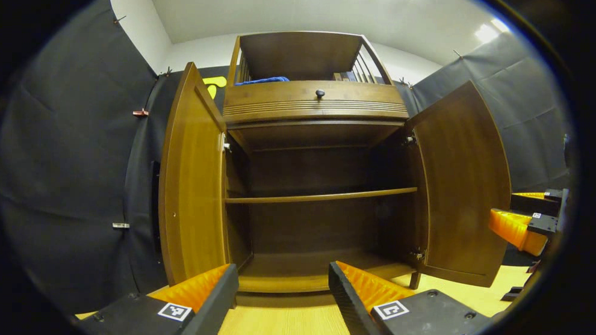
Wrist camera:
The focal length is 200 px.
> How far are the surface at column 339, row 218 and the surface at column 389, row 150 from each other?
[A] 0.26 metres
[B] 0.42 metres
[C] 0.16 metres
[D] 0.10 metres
B
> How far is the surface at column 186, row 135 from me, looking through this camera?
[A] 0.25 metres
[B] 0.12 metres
A
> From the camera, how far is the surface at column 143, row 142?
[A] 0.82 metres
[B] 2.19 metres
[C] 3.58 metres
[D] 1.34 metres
A
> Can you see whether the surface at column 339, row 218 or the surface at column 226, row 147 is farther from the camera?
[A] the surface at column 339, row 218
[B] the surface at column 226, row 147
A
